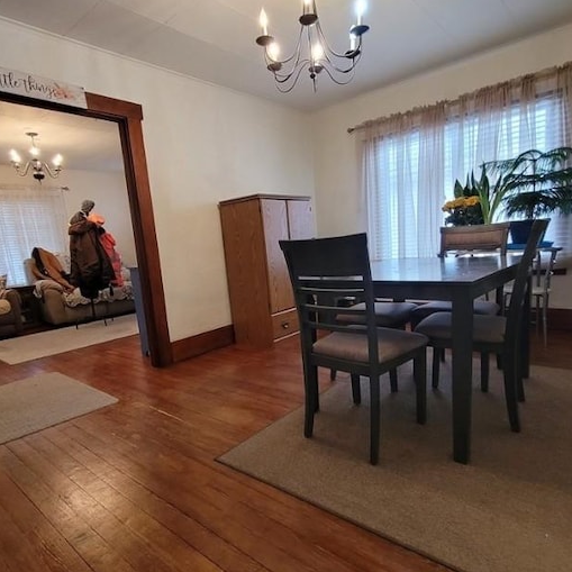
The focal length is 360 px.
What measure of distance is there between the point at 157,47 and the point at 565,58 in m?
3.29

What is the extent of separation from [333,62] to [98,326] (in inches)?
171

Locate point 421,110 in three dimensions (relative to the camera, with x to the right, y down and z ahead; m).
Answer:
(1.35, -1.75, 3.84)

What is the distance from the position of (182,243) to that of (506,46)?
3.36 meters

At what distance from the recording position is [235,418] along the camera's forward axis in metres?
2.06

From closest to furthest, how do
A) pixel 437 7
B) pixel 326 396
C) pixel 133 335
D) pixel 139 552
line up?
pixel 139 552 → pixel 326 396 → pixel 437 7 → pixel 133 335

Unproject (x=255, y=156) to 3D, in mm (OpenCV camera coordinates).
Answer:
(-345, -1417, 4090)

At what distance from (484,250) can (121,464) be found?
2.67m

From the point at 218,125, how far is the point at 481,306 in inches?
114

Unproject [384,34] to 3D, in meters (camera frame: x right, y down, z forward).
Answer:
(0.76, -1.96, 3.00)

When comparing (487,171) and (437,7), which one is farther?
(487,171)

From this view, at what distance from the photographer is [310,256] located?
1.59 metres

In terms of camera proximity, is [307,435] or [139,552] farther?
[307,435]

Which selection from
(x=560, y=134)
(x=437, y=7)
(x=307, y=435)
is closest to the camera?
(x=307, y=435)

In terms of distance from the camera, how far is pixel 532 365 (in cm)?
257

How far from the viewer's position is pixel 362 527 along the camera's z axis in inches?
48.1

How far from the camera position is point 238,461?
5.35ft

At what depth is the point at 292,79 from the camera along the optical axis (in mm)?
3755

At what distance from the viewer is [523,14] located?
294 centimetres

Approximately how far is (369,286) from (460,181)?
282 centimetres

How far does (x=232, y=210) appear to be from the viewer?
3577mm

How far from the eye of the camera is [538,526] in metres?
1.19

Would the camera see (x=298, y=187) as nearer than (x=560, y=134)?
No
